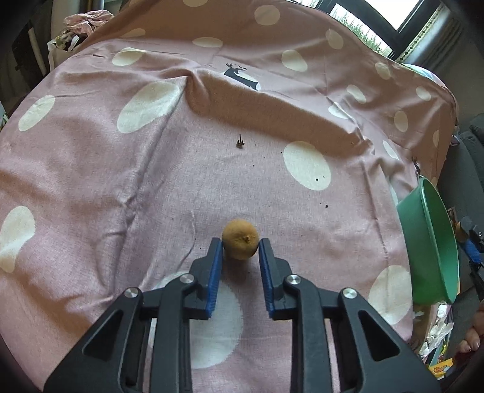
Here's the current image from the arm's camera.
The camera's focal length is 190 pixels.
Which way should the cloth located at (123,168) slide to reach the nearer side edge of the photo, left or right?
left

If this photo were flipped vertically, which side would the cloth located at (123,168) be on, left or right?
left

